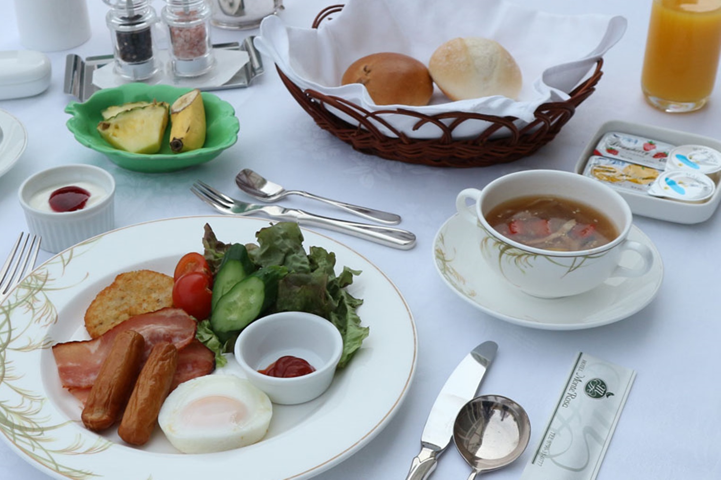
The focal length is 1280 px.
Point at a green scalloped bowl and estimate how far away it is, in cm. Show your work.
Pixel: (163, 157)
Opposite edges: (67, 121), (235, 134)
Span in pixels = √((235 − 67)² + (134 − 121)²) = 169 px
True span ≈ 13.8 cm
Depth = focal length × true span / span in pixels = 1280 × 13.8 / 169 = 104.5 cm
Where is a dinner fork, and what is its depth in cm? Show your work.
Pixel: (304, 218)
Opposite edges: (191, 191), (415, 242)
Span in pixels = √((415 − 191)² + (242 − 191)²) = 230 px
True span ≈ 17.4 cm
Depth = focal length × true span / span in pixels = 1280 × 17.4 / 230 = 96.8 cm
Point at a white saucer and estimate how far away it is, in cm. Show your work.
Pixel: (532, 307)
Opposite edges: (436, 268), (647, 304)
Span in pixels = √((647 − 436)² + (304 − 268)²) = 214 px
True span ≈ 14.5 cm
Depth = focal length × true span / span in pixels = 1280 × 14.5 / 214 = 86.7 cm
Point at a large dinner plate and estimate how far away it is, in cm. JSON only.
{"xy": [110, 457], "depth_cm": 76.3}
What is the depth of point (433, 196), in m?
1.00
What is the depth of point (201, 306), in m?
0.85
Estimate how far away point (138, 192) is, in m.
1.02
